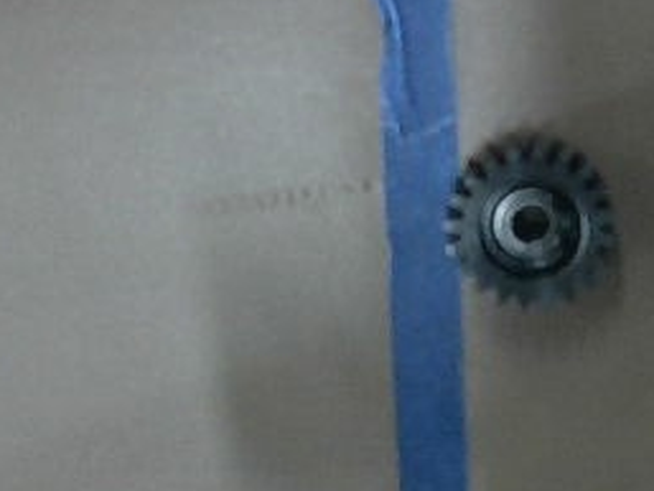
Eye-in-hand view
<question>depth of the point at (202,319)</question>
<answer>about 167 mm</answer>
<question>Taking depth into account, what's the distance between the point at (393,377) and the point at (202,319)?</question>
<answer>about 28 mm</answer>
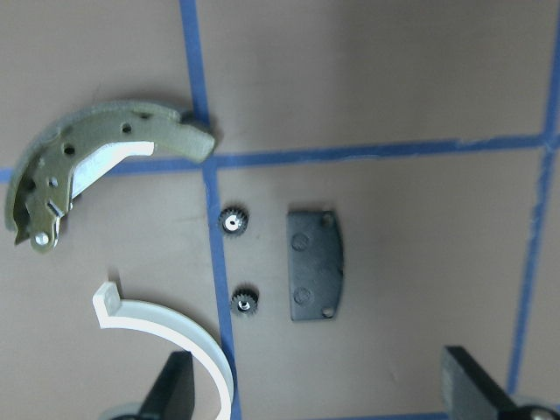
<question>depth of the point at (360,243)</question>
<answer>about 305 mm</answer>
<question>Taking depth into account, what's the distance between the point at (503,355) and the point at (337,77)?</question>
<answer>about 265 mm</answer>
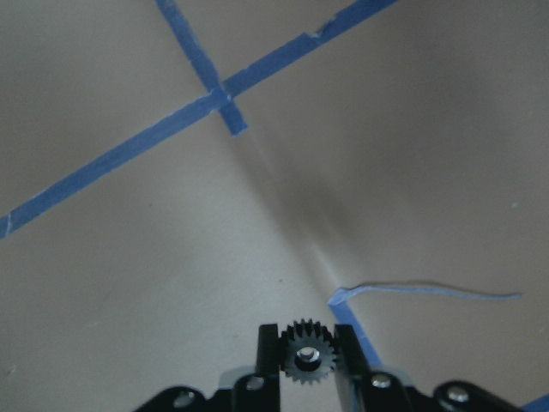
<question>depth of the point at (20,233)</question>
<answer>about 223 mm</answer>
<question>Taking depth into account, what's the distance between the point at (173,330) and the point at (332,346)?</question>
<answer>about 119 mm</answer>
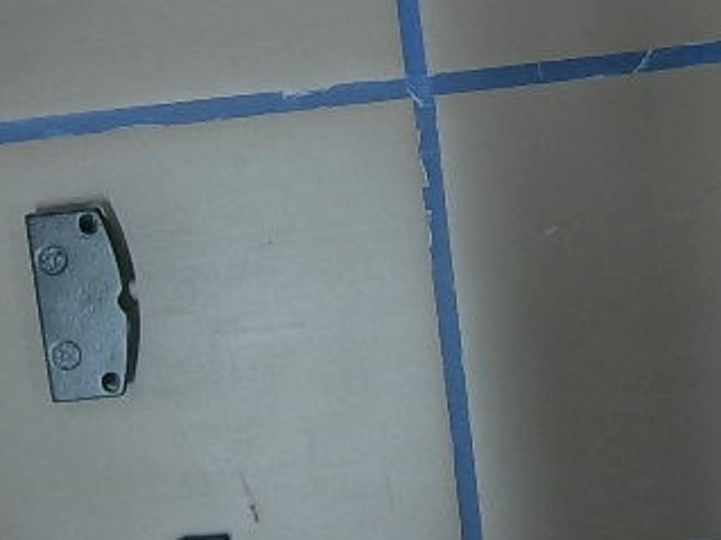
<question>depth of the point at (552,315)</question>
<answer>about 492 mm</answer>
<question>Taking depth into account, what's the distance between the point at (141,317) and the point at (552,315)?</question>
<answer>about 194 mm</answer>
